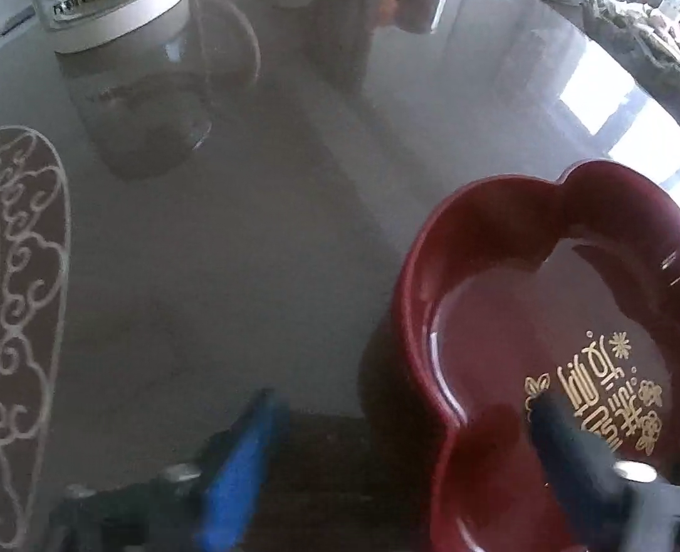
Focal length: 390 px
At what distance from the camera does the red flower-shaped plate near (588, 312) appear? No need to be exact. Use a full sentence. -> Looking through the camera, the red flower-shaped plate near (588, 312) is about 133mm away.
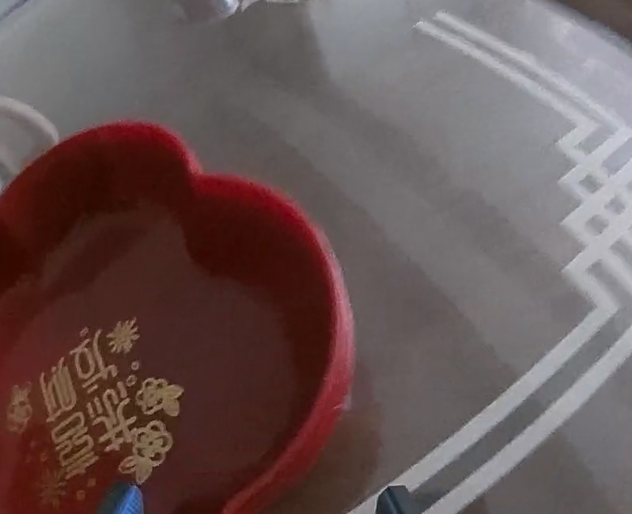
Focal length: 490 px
At what distance from the camera does the red plates near (261, 287) appear? No need to be exact. Use a full sentence. -> Looking through the camera, the red plates near (261, 287) is about 142mm away.
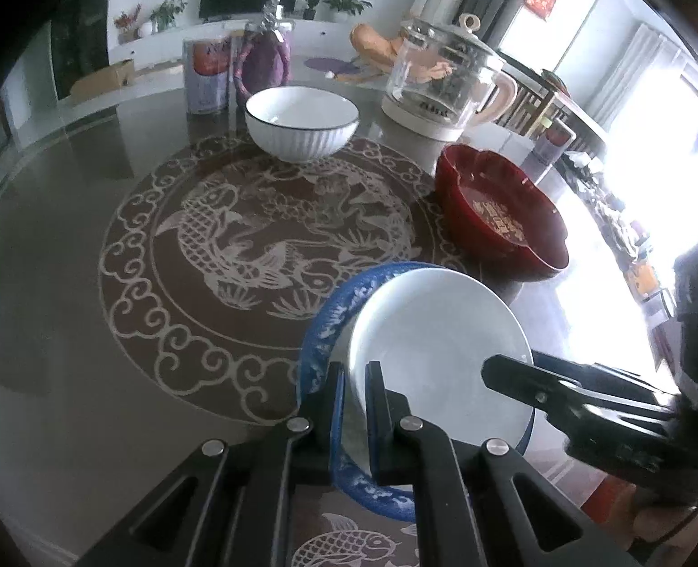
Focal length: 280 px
At what distance from the camera does pixel (357, 172) appear? No need to be exact. Use a full sentence. -> Looking through the camera, pixel (357, 172) is about 281mm away.
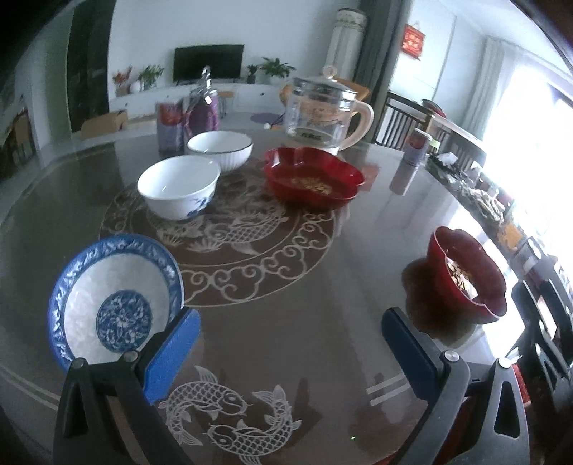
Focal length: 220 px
At what distance from the camera does the red flower-shaped plate near (313, 182) appear? No need to be exact. Use a full sentence. -> Looking through the camera, the red flower-shaped plate near (313, 182) is about 381mm away.
